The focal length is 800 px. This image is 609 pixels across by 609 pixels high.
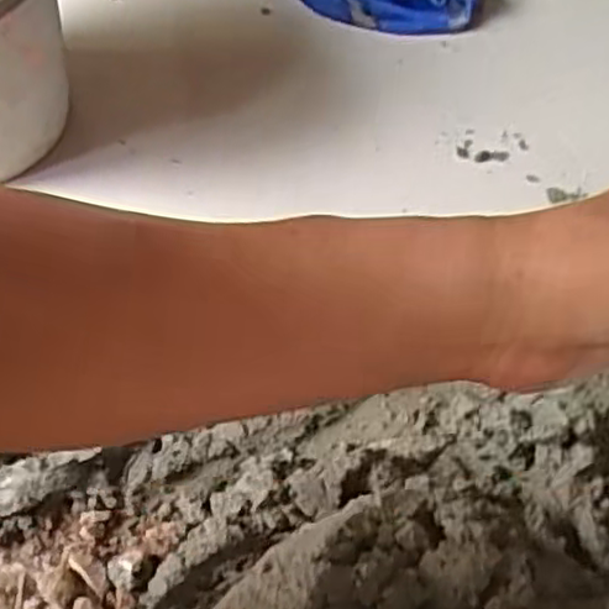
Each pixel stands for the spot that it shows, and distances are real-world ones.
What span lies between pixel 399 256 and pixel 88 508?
1.299 ft

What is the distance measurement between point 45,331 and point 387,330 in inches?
3.96

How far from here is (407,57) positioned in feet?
2.690

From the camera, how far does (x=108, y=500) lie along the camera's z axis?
1.811ft

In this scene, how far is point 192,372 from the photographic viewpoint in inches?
9.75

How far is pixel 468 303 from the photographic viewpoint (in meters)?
0.234

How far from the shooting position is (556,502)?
555mm

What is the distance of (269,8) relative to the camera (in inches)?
32.11

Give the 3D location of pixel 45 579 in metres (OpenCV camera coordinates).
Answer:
(-0.174, 0.185, 0.514)

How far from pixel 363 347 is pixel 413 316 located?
1.8cm

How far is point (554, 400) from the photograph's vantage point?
1.915ft

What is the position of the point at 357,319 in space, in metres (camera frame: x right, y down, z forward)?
(0.015, 0.005, 0.239)

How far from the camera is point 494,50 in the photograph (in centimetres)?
84.9

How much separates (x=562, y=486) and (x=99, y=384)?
0.407m

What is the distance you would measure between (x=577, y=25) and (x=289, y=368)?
0.945 meters

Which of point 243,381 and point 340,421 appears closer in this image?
point 243,381

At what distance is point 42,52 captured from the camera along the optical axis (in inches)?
24.98

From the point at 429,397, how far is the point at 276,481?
0.533ft

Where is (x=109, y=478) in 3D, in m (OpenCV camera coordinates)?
(-0.141, 0.126, 0.562)
